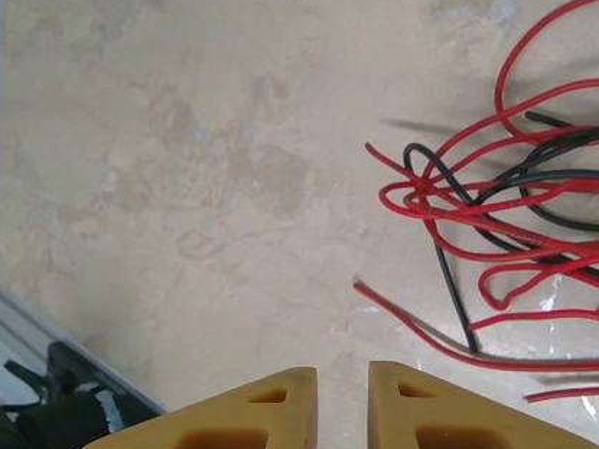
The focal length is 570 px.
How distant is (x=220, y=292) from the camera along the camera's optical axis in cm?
39.2

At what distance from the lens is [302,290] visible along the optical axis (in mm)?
341

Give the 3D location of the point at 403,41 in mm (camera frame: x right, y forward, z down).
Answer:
(52, 275, -91)

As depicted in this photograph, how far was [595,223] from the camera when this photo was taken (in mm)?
225

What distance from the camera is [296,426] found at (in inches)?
2.87

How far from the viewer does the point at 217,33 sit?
366mm

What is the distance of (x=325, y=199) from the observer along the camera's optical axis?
0.32 metres

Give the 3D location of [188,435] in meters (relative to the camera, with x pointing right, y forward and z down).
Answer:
(-0.014, 0.074, 0.026)

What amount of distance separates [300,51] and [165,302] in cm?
21.9

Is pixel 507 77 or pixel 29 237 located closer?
pixel 507 77

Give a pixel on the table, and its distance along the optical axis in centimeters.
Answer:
[171,132], 41.0 centimeters

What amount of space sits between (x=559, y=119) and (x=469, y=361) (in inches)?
4.69

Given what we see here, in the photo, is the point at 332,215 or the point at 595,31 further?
the point at 332,215

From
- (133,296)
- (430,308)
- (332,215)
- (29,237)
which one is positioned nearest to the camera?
(430,308)

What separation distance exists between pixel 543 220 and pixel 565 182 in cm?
2.2

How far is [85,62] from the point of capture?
0.48m

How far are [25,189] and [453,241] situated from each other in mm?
464

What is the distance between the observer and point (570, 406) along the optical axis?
0.24m
